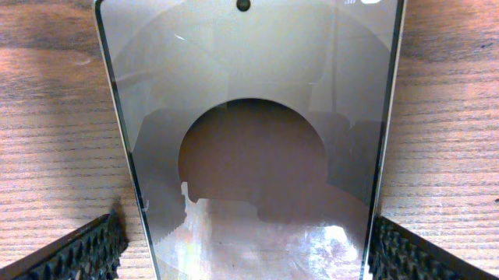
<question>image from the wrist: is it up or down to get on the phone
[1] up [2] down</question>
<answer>[1]</answer>
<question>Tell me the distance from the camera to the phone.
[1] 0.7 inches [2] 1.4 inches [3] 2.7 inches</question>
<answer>[3]</answer>
